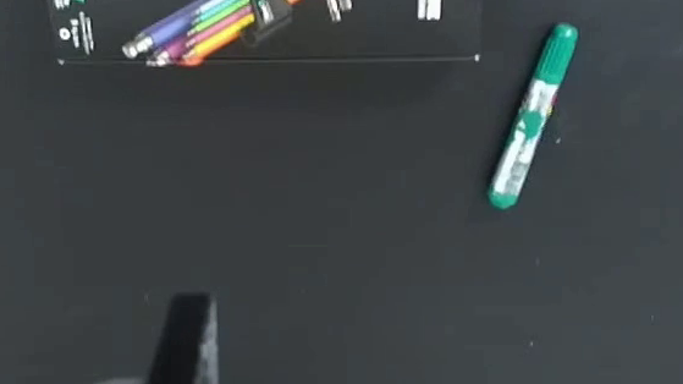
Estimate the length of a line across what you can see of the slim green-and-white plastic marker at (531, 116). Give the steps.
True size ≈ 12.0 cm
Edge pixels: (497, 208), (567, 24)
Size in pixels = √((567 - 497)² + (208 - 24)²) = 197 px
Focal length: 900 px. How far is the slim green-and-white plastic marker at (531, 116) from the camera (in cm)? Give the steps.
Distance = focal length · true size / size in pixels = 900 · 12.0 / 197 = 54.8 cm
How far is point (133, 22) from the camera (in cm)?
50.6
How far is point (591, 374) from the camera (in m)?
0.651
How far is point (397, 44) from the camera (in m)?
0.503
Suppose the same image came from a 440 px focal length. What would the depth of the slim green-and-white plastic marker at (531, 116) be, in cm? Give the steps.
Distance = focal length · true size / size in pixels = 440 · 12.0 / 197 = 26.8 cm
